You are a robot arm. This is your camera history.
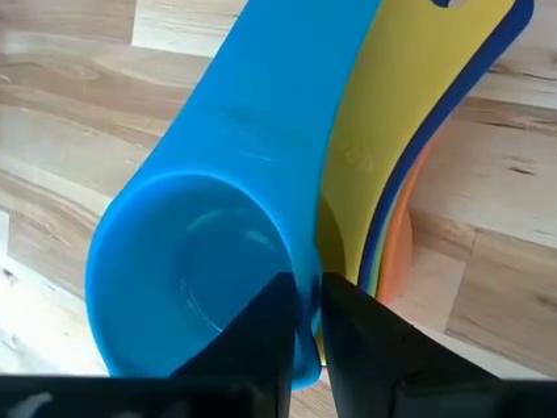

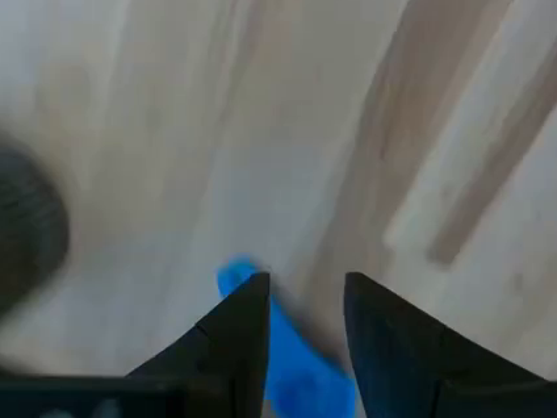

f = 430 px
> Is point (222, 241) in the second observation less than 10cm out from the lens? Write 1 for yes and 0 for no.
0
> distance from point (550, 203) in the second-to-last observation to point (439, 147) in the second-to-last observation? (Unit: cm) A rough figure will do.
4
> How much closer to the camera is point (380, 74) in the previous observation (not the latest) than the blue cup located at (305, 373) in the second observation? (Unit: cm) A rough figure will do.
15
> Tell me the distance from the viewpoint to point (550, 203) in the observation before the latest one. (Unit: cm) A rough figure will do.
14
